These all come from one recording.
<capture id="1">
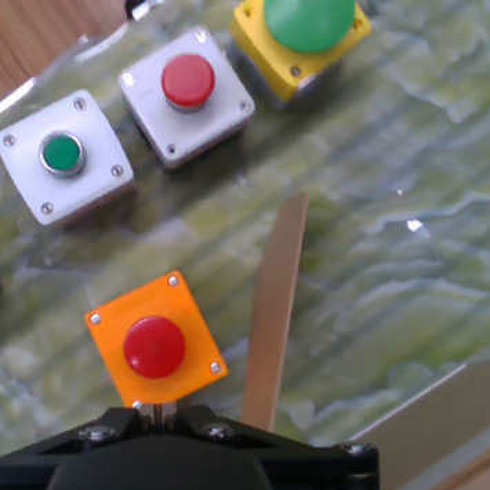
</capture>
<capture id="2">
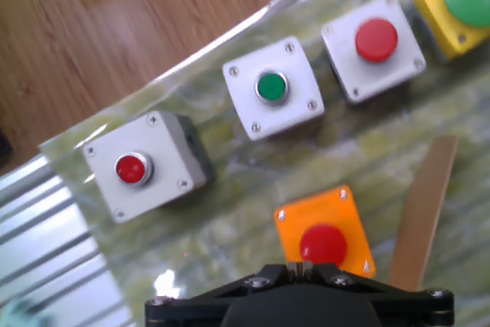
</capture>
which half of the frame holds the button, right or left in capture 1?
left

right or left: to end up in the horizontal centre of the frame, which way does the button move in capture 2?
left

